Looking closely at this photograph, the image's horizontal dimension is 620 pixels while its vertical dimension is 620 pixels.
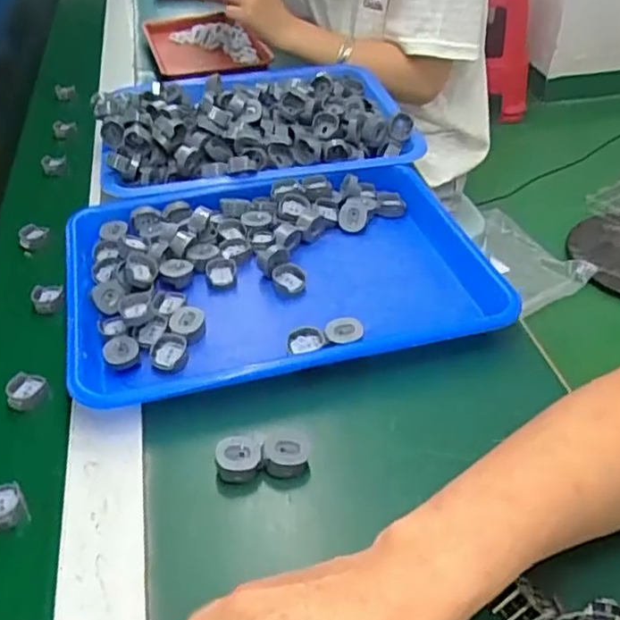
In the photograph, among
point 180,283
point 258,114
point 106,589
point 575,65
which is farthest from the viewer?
point 575,65

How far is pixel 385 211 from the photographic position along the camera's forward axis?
2.054 feet

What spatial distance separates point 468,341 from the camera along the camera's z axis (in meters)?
0.482

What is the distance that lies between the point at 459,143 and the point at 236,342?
620mm

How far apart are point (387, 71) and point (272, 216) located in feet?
1.198

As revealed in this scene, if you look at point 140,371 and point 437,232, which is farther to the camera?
point 437,232

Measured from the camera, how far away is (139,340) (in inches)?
19.47

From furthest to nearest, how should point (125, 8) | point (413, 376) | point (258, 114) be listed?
1. point (125, 8)
2. point (258, 114)
3. point (413, 376)

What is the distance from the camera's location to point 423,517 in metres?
0.326

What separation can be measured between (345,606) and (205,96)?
55.6 cm

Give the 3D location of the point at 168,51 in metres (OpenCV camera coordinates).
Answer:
(-0.221, -0.403, 1.004)

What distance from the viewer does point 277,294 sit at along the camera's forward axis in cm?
54.0

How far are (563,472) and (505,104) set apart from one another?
81.93 inches

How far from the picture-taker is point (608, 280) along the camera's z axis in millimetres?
1640

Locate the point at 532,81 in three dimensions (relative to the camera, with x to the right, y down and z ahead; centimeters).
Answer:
(74.3, -76.6, 223.4)

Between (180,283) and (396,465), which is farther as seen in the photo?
(180,283)

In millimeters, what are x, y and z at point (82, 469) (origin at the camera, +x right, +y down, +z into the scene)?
(-146, 102, 422)

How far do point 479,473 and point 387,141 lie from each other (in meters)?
0.419

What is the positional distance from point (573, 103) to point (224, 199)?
6.780 feet

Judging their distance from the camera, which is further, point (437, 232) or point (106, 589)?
point (437, 232)

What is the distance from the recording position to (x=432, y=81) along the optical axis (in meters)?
0.850

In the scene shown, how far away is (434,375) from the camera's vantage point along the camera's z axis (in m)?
0.473

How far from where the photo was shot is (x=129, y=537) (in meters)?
0.386
